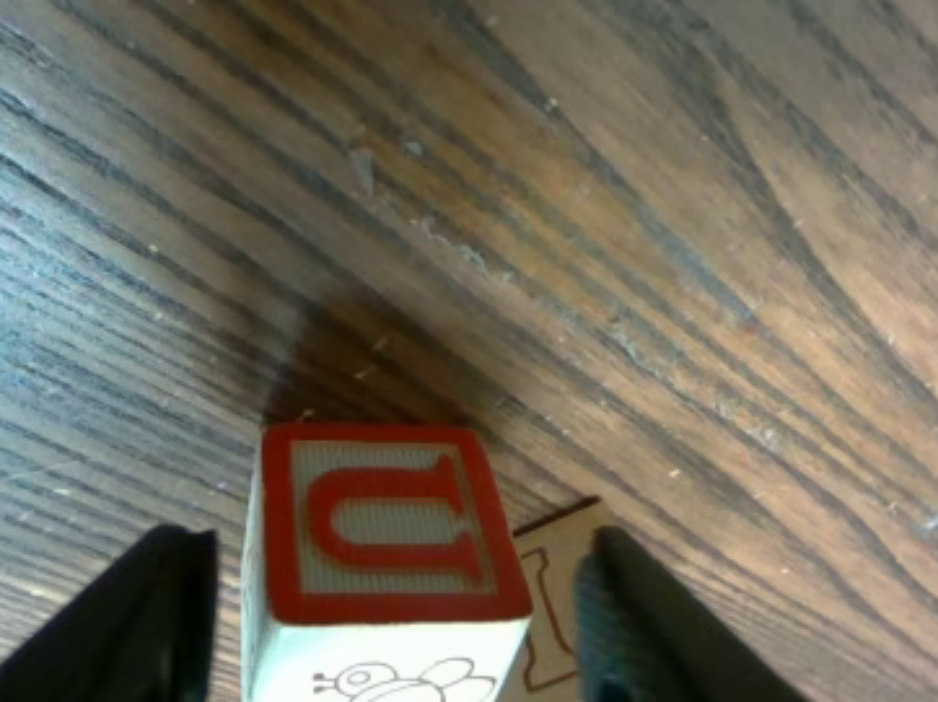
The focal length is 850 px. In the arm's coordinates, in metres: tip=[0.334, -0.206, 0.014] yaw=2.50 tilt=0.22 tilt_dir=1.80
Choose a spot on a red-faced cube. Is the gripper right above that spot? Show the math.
Red-faced cube: pixel (384, 584)
Spot straight below the gripper: (359, 573)
Gap right in the picture ≈ 0.002 m
Gap up in the picture ≈ 0.004 m
Picture right, in the arm's axes = (cos(yaw), sin(yaw)) = (cos(2.50), sin(2.50)) = (-0.801, 0.598)
Picture up, in the arm's axes = (-sin(yaw), cos(yaw)) = (-0.598, -0.801)
Move = gap right × picture right + gap up × picture up = 0.002 × (-0.801, 0.598) + 0.004 × (-0.598, -0.801) = (-0.004, -0.002) m
New position = tip + move = (0.334, -0.206) + (-0.004, -0.002) = (0.330, -0.208) m
Distance to move = √((-0.004)² + (-0.002)²) = 0.004 m
Lined up (within 0.02 m)? 0.004 < 0.02, so yes
